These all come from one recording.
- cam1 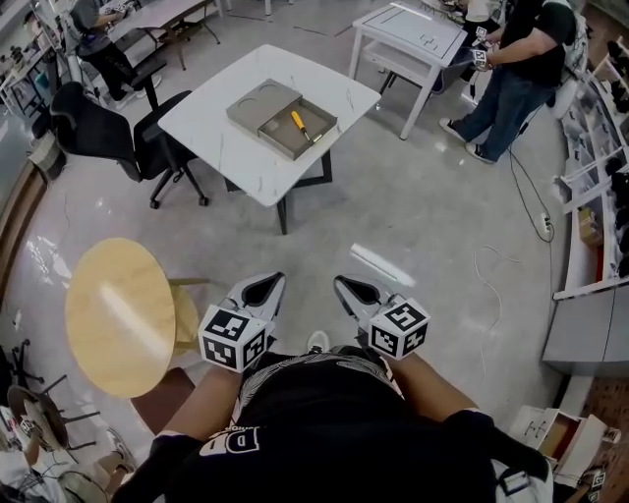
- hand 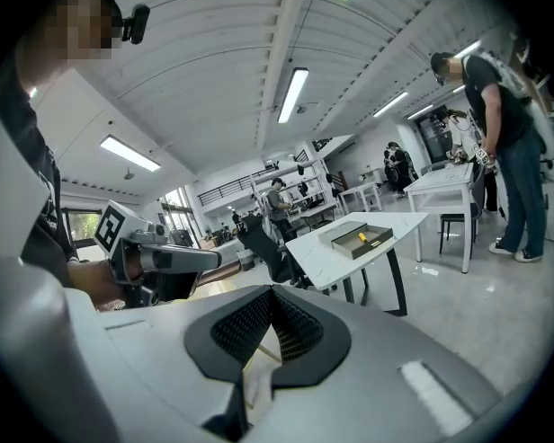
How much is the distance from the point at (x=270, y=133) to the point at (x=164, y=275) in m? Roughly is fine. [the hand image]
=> 3.9 metres
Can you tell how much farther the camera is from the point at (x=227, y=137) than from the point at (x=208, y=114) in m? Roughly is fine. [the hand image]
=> 0.9 metres
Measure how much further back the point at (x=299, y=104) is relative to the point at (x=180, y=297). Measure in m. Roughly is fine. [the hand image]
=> 2.0 metres
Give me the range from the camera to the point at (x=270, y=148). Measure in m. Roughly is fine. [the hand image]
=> 3.6 metres
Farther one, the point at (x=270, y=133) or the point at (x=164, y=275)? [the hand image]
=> the point at (x=270, y=133)
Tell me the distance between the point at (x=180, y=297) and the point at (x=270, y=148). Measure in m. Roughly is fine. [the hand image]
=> 4.1 metres
